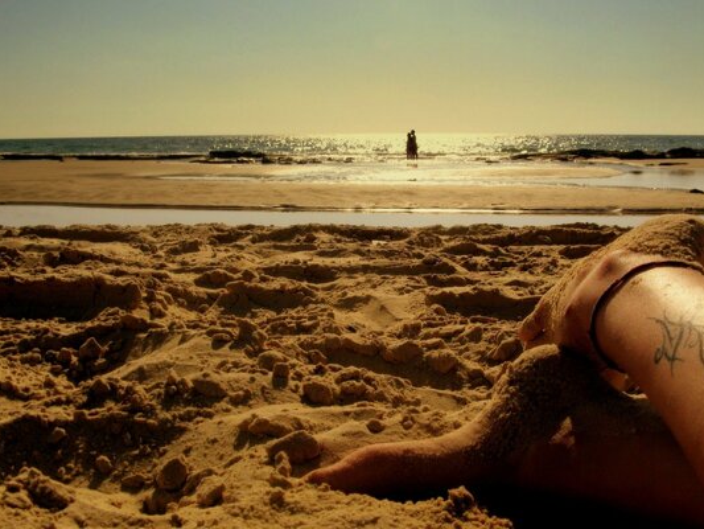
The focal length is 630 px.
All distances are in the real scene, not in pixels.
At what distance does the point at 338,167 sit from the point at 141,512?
16940mm

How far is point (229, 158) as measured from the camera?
25693 mm

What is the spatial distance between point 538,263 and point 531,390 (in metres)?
2.82

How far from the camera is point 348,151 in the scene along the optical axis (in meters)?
40.8

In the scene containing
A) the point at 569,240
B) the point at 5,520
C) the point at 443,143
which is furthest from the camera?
the point at 443,143

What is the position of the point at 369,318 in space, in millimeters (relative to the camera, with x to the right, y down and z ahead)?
(87, 272, 3204)

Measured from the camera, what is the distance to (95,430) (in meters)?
2.01

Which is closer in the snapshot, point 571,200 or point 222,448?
point 222,448

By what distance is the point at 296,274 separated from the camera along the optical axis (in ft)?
13.0

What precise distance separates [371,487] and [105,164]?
66.7ft

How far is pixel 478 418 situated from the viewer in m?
1.76

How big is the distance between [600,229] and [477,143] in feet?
220

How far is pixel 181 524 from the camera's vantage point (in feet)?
4.91

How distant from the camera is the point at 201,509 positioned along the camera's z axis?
61.6 inches

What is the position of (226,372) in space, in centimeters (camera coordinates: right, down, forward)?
(-47, 41, 238)

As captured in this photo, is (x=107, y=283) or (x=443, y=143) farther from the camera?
(x=443, y=143)

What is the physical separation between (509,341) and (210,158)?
24.6 metres

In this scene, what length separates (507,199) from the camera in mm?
8644

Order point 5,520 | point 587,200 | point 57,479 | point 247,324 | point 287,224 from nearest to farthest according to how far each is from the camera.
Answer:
1. point 5,520
2. point 57,479
3. point 247,324
4. point 287,224
5. point 587,200

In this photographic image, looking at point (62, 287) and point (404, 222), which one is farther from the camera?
point (404, 222)

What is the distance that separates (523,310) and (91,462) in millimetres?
2247

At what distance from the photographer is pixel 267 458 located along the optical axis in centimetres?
182

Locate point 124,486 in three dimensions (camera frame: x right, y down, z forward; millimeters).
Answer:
(-651, 634, 1802)
